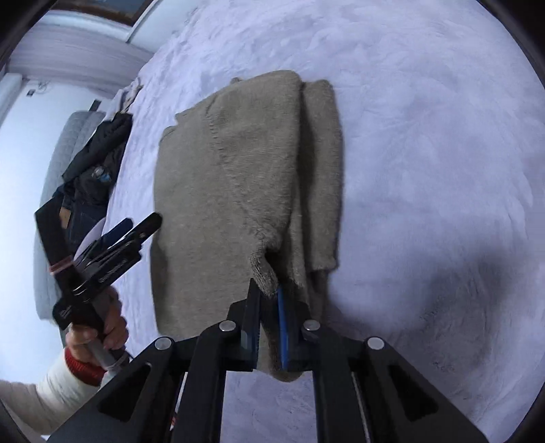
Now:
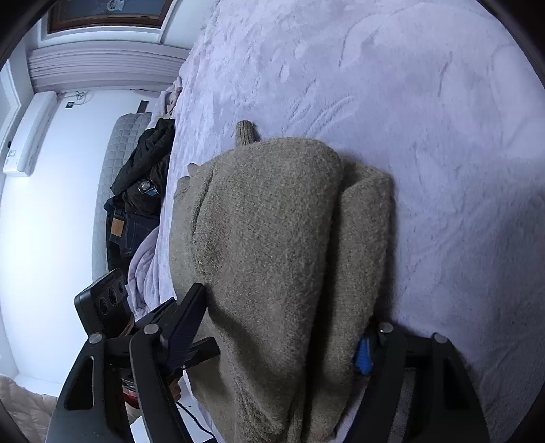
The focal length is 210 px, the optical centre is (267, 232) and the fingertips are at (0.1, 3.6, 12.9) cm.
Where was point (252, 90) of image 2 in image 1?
[245, 64]
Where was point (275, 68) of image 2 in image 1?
[266, 50]
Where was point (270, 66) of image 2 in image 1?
[262, 49]
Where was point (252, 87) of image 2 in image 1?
[245, 62]
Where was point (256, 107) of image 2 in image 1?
[248, 70]
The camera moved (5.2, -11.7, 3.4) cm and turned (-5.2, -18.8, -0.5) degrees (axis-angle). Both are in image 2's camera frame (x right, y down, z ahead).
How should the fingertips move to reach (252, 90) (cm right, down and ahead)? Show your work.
Same point in image 1: (245, 64)
Lens distortion: too large to triangulate
Depth by eye ≈ 15.5 cm
Right of the camera ≈ -1.4 cm
Down from the camera ≈ -12.5 cm
Offset = (right, down, depth) - fingertips = (-1.4, -12.5, 15.5) - (0.1, 3.6, 12.9) = (-1.5, -16.1, 2.6) cm
Between the fingers? no
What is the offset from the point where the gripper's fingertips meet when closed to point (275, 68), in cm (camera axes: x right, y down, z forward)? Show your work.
Same point in image 1: (266, 50)
Lens distortion: significant, but it mostly cancels in the depth
Corrected for the turn = (266, 50) rotated by (5.2, 18.8, 0.5) degrees = (343, 1)
Parallax in x = 343 - 275 = 68 px
Pixels from centre = 343 - 267 = 76 px
Depth = (focal length × move right - pixels from centre × move ahead) / parallax = (210 × 5.2 - 76 × 3.4) / 68 = (1092 - 258.4) / 68 = 833.6 / 68 = 12.3 cm
Right of the camera ≈ 0.6 cm
Down from the camera ≈ -12.4 cm
Offset = (right, down, depth) - fingertips = (0.6, -12.4, 12.3) - (0.1, 3.6, 12.9) = (0.5, -16.0, -0.6) cm
Between the fingers? no
